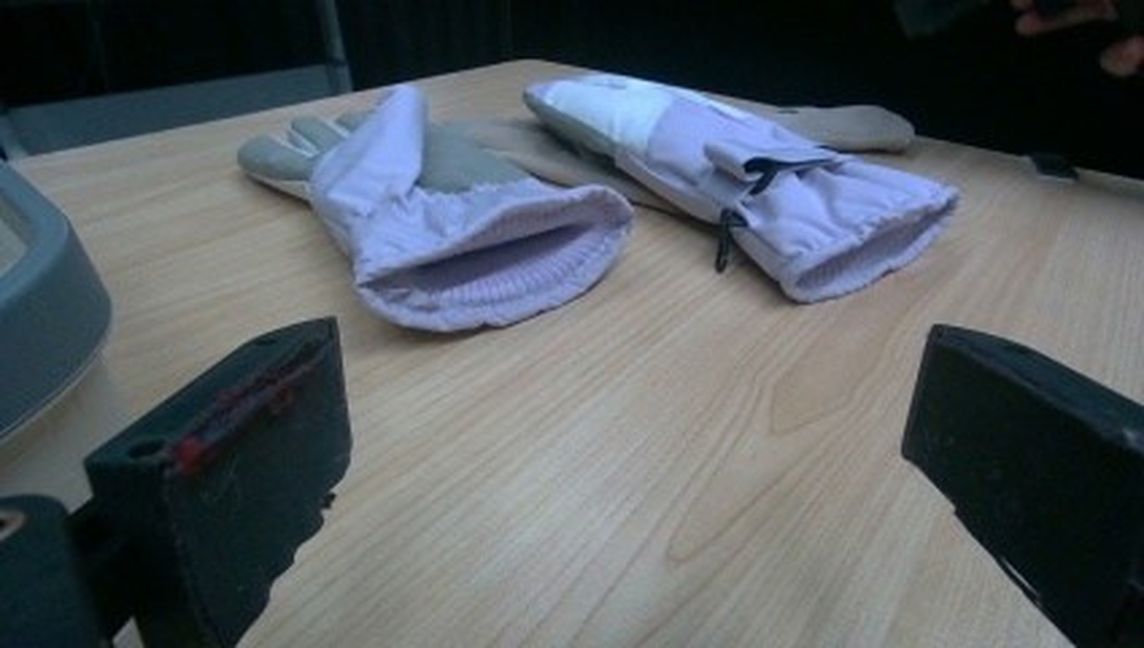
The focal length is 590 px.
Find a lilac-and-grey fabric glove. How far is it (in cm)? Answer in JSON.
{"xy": [832, 217], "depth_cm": 24.4}
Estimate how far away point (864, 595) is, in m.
0.139
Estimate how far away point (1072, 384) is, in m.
0.069
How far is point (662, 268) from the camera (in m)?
0.270
